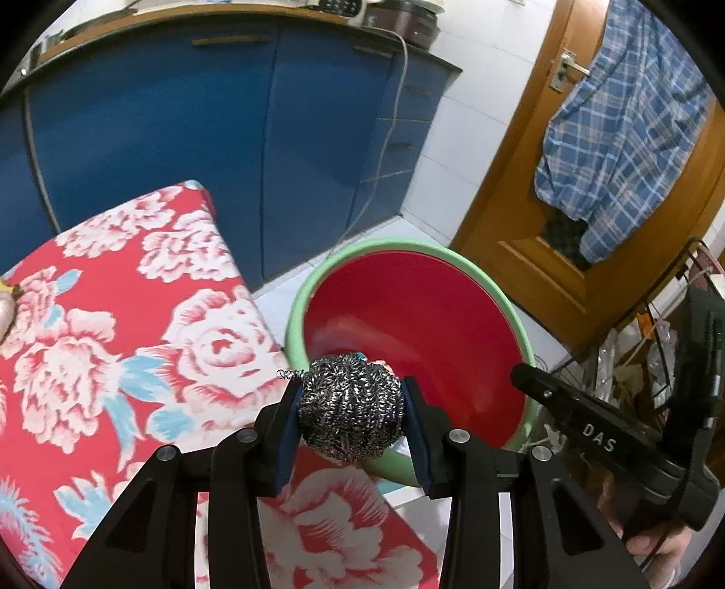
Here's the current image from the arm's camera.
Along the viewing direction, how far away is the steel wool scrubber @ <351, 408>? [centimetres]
9 cm.
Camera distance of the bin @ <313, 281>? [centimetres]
Roughly 24 cm.
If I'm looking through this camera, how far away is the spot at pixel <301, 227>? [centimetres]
I'd estimate 82 cm.
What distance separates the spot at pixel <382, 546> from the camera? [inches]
Its depth is about 4 in.
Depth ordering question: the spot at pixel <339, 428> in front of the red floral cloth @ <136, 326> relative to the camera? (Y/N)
Y.
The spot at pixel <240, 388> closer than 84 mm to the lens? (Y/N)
N.
